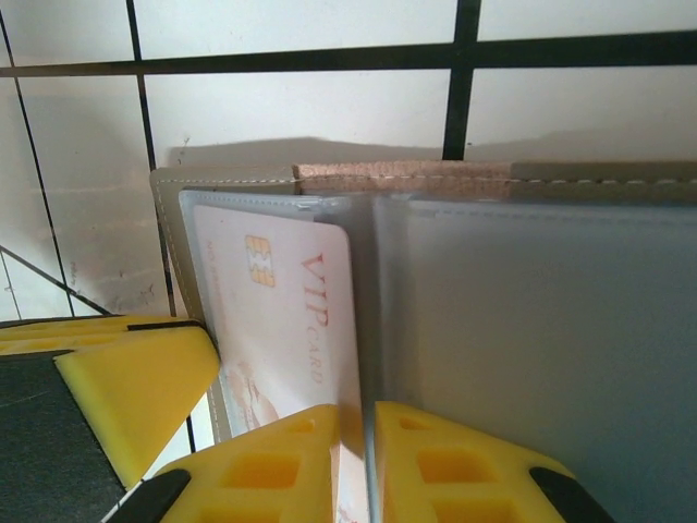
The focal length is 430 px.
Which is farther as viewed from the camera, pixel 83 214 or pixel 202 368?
pixel 83 214

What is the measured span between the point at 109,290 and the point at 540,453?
17.7 centimetres

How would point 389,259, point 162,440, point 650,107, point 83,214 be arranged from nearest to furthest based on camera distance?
1. point 650,107
2. point 389,259
3. point 162,440
4. point 83,214

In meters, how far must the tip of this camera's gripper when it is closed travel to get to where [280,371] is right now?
0.02

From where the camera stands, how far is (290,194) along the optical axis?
0.09 m

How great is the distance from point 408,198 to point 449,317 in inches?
0.83

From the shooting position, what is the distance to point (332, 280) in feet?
0.27

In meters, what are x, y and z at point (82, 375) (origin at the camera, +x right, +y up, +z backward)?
(-0.059, -0.024, -0.095)

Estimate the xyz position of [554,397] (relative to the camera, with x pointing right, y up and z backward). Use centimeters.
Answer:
(3.2, -2.0, -6.5)

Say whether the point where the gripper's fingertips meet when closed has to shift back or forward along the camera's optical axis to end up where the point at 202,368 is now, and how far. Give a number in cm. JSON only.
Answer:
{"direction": "forward", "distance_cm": 2.8}

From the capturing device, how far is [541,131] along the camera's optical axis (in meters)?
0.06

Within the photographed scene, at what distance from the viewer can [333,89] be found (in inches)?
3.34

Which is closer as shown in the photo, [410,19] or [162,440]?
[410,19]

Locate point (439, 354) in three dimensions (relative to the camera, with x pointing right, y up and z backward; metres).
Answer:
(0.016, -0.016, -0.076)

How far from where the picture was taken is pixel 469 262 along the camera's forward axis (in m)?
0.07

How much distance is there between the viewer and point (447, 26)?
68 millimetres

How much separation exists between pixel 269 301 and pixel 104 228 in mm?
107

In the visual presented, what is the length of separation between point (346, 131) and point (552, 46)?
0.128ft

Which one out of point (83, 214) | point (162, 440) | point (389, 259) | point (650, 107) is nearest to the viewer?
point (650, 107)

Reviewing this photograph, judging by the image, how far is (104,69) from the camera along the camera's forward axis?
13.5 cm

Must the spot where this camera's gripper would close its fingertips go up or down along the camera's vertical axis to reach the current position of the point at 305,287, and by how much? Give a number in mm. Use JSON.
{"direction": "up", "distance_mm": 30}

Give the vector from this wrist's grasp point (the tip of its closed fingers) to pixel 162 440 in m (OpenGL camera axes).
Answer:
(-0.049, -0.010, -0.015)

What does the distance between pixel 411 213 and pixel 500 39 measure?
29 mm

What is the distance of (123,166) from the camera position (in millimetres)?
144

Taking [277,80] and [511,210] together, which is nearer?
[511,210]

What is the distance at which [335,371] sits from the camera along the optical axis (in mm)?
90
